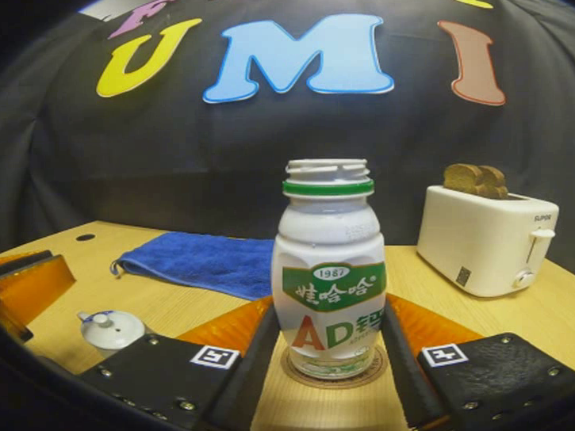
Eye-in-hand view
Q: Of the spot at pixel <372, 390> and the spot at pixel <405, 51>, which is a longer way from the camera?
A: The spot at pixel <405, 51> sits farther back.
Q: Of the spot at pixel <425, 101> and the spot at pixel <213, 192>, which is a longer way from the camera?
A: The spot at pixel <213, 192> sits farther back.
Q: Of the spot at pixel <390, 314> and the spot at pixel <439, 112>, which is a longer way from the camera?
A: The spot at pixel <439, 112> sits farther back.
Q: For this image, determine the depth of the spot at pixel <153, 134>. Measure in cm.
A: Somewhere near 45.0 cm.
